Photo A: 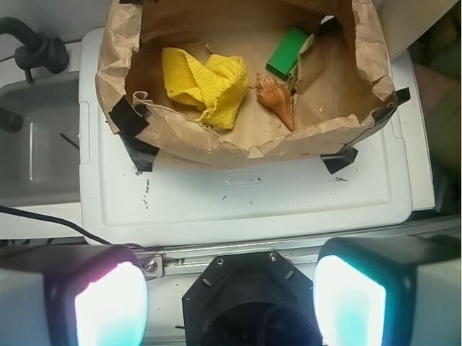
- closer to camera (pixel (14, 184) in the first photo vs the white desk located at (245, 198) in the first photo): the white desk located at (245, 198) in the first photo
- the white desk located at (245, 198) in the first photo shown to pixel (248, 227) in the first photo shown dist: 3.4 centimetres
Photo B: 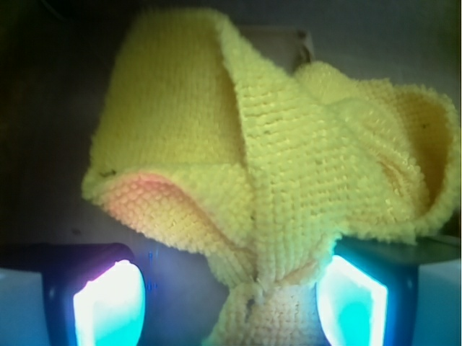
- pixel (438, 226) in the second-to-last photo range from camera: 28.0 centimetres
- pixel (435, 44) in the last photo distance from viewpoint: 8.6 centimetres
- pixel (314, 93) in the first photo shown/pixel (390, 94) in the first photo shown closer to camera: pixel (390, 94) in the first photo shown
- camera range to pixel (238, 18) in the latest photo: 8.6 centimetres
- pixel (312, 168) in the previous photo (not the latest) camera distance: 28.3 centimetres
